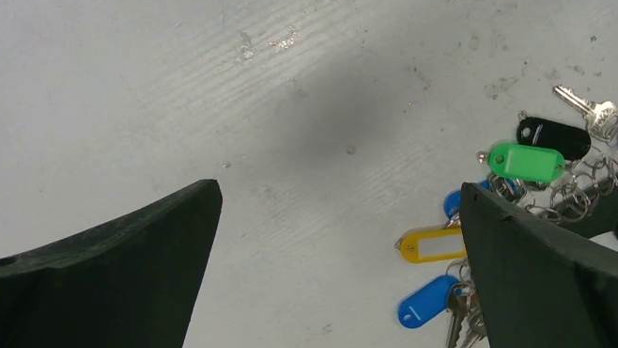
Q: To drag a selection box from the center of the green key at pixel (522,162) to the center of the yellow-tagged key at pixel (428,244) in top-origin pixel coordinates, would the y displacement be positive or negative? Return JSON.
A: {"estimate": "positive"}
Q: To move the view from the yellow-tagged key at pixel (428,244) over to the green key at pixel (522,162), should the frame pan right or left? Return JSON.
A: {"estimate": "right"}
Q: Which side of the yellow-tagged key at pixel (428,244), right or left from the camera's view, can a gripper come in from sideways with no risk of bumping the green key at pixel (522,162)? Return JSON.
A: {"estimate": "left"}
